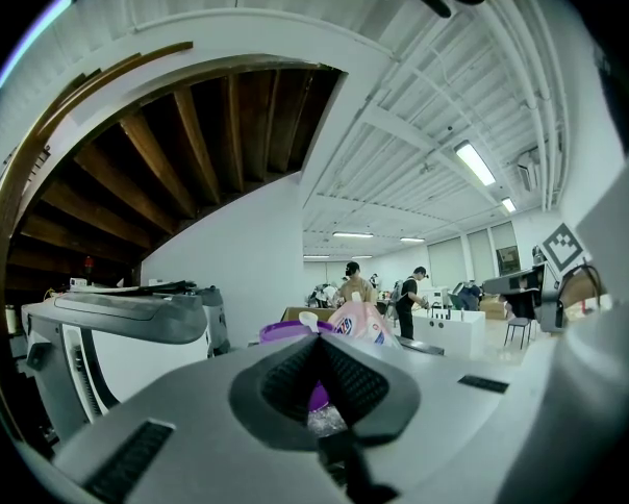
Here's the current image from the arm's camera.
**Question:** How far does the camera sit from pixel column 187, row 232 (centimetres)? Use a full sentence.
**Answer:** The estimated depth of pixel column 187, row 232 from the camera is 133.1 centimetres.

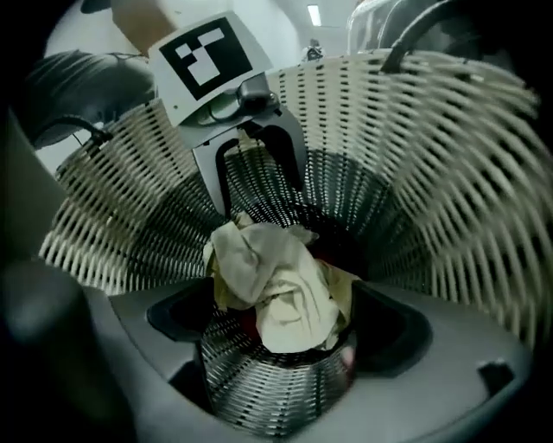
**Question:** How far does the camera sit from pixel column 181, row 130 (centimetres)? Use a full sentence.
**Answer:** The estimated depth of pixel column 181, row 130 from the camera is 9.3 centimetres.

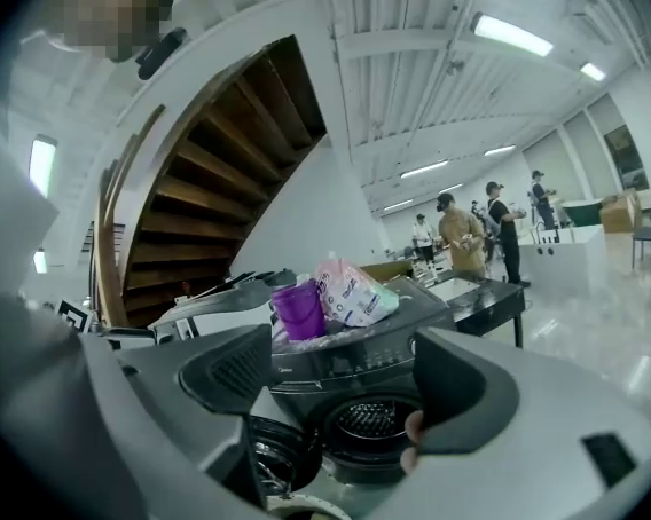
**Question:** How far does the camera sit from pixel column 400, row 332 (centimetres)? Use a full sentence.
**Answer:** The estimated depth of pixel column 400, row 332 from the camera is 39.1 centimetres.

